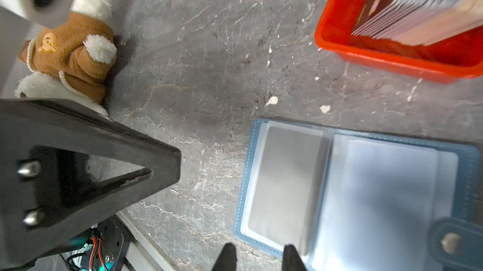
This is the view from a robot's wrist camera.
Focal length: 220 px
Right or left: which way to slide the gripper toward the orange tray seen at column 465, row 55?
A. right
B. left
A.
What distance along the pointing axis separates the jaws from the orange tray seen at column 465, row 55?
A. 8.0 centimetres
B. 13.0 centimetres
A.
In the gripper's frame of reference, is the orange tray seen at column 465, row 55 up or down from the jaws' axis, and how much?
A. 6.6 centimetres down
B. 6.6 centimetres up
B.
